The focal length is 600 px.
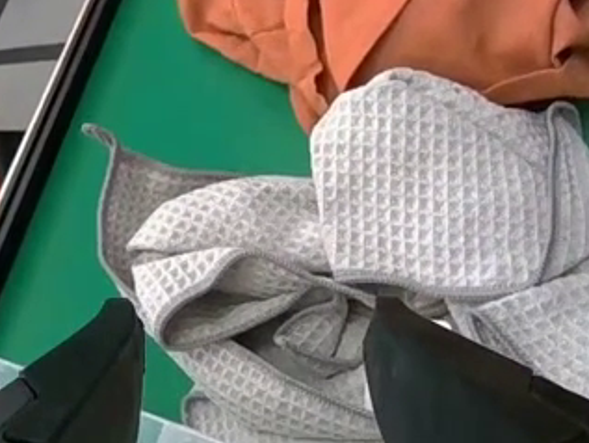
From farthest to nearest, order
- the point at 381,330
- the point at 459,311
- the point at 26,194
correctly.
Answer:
the point at 26,194 > the point at 459,311 > the point at 381,330

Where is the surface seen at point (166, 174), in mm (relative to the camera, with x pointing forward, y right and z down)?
(358, -78, -29)

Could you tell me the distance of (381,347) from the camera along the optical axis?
3.93 inches

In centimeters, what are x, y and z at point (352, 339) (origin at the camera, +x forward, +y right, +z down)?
(31.5, 2.8, 6.0)

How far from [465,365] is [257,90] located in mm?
387

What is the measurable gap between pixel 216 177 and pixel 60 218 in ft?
0.510

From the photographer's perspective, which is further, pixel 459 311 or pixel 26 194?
pixel 26 194

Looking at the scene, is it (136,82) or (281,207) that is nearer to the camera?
(281,207)

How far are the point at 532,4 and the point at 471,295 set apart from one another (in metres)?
0.153

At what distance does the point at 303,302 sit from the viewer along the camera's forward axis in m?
0.318

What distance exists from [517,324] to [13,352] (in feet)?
1.029

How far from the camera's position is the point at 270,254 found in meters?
0.308

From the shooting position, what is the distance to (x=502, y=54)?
337mm

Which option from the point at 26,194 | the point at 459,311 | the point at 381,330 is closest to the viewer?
the point at 381,330

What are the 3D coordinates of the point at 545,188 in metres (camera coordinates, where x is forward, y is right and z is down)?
(0.312, 0.118, -0.016)

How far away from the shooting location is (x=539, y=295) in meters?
0.281

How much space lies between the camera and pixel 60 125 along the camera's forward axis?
474mm

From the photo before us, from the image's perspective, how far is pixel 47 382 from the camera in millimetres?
69

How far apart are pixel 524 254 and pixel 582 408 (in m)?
0.232

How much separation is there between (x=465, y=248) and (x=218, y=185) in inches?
5.23

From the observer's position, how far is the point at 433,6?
1.113 feet

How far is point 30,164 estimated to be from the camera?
45.4 cm

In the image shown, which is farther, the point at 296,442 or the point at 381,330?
the point at 296,442
